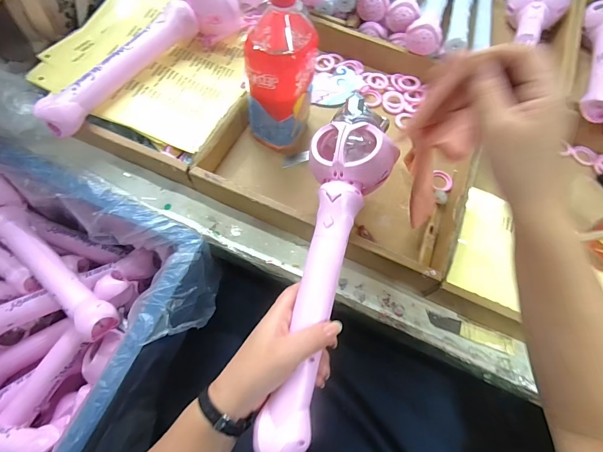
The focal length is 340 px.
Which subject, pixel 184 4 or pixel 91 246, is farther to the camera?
pixel 91 246

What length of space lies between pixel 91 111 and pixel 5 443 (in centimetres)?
40.8

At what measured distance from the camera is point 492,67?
0.25 m

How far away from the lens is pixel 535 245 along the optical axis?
26.1cm

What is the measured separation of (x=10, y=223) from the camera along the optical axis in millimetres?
489

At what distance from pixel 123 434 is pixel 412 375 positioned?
1.327 feet

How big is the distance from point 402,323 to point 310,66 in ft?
1.14

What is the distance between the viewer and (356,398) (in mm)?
468

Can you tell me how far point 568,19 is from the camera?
2.061ft

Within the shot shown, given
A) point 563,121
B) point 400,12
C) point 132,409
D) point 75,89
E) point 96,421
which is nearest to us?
point 563,121

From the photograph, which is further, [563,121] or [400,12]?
[400,12]

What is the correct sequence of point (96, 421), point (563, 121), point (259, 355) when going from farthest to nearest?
point (96, 421) → point (259, 355) → point (563, 121)

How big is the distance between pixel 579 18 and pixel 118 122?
0.84 m

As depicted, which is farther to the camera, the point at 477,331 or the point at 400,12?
the point at 400,12

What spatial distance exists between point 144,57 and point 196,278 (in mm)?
326

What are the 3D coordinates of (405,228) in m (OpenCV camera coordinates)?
(0.146, 0.003, 0.473)

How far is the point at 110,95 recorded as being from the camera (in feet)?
1.53

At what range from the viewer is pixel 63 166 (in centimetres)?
45.8

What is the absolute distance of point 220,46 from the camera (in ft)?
1.82

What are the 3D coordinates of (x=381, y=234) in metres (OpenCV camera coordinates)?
(0.111, 0.011, 0.472)

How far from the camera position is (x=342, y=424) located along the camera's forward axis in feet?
1.36

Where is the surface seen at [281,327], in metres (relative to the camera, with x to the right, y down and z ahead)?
(-0.019, 0.093, 0.317)

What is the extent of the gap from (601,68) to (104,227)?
2.641ft
